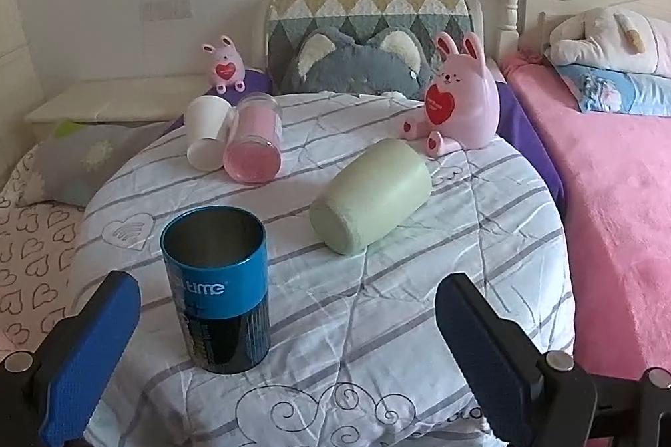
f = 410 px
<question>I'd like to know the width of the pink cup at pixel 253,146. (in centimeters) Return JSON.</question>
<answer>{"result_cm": 6.0}</answer>
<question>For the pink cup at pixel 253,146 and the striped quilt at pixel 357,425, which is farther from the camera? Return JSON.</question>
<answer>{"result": "pink cup"}</answer>
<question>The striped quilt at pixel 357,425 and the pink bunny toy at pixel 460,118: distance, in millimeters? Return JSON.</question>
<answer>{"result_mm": 381}</answer>
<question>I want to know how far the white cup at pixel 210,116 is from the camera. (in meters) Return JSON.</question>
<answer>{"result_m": 0.529}</answer>
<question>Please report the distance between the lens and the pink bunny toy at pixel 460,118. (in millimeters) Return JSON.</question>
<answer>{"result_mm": 481}</answer>
